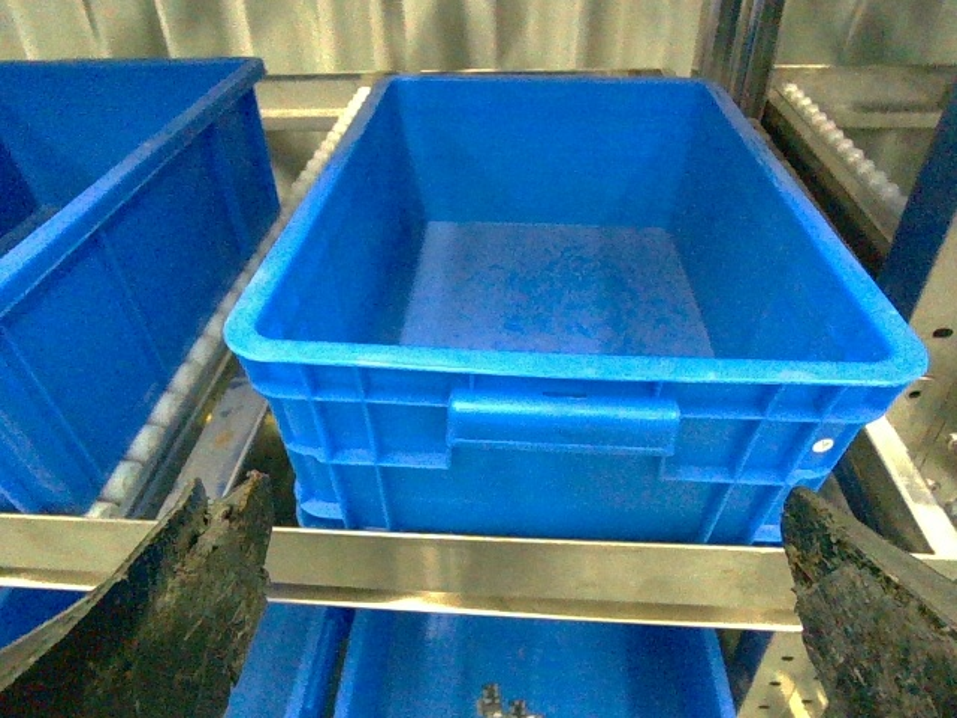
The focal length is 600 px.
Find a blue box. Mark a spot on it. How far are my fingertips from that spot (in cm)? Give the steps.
Where the fingertips would meet: pixel (524, 499), depth: about 10.0 cm
Blue box: pixel (554, 307), depth: about 57.4 cm
Forward = object depth - fingertip depth = 57.4 - 10.0 = 47.4 cm
Right of the fingertips: about 6.5 cm
Down from the fingertips: about -7.8 cm
Total distance = sqrt(forward^2 + right^2 + down^2) = sqrt(47.4^2 + 6.5^2 + (-7.8)^2) = 48.5 cm
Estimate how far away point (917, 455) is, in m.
0.470
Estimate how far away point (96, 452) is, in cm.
41.9
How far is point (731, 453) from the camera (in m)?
0.302
